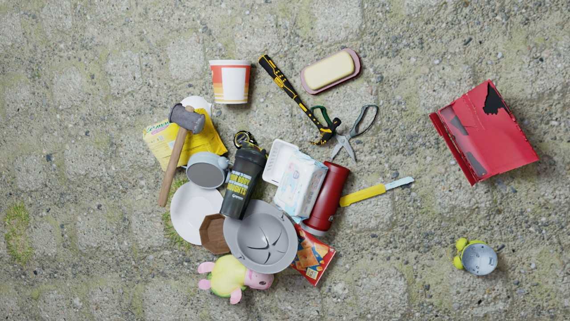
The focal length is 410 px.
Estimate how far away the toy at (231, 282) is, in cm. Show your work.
Edge pixels: (204, 261), (264, 289)
Real size parallel to the image plane: about 19.9 cm
Size in the image = sqrt((264 - 204)^2 + (289 - 261)^2) = 66 px
Depth = focal length * real size / size in the image = 410 * 19.9 / 66 = 123.6 cm
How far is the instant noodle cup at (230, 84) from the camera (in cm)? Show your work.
Edge pixels: (230, 59), (230, 103)
Real size parallel to the image plane: about 13.0 cm
Size in the image = 103 - 59 = 44 px
Depth = focal length * real size / size in the image = 410 * 13.0 / 44 = 121.1 cm
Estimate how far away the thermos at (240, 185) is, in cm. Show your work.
Edge pixels: (255, 144), (231, 217)
Real size parallel to the image plane: about 22.4 cm
Size in the image = sqrt((255 - 231)^2 + (217 - 144)^2) = 77 px
Depth = focal length * real size / size in the image = 410 * 22.4 / 77 = 119.3 cm
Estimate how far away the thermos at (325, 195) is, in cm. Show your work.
Edge pixels: (338, 164), (312, 233)
Real size parallel to the image plane: about 20.8 cm
Size in the image = sqrt((338 - 312)^2 + (233 - 164)^2) = 74 px
Depth = focal length * real size / size in the image = 410 * 20.8 / 74 = 115.2 cm
